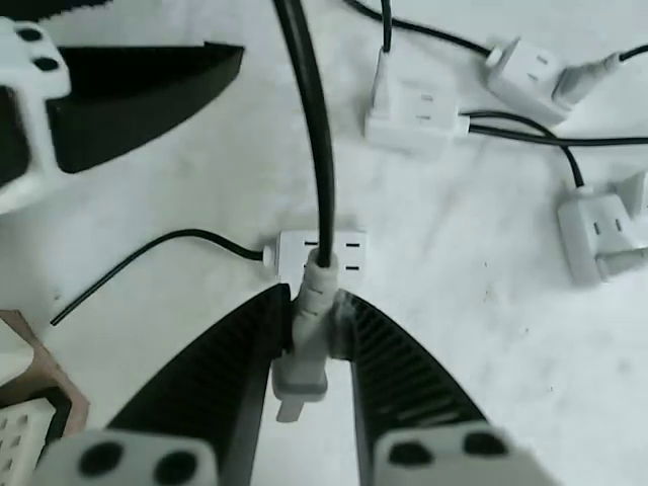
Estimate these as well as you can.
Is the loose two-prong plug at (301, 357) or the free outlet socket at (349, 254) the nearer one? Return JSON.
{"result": "loose two-prong plug"}

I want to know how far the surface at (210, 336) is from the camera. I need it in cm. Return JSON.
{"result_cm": 11}

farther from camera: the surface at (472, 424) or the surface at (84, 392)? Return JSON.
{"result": "surface at (84, 392)"}

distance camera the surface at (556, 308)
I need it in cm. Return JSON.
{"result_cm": 25}

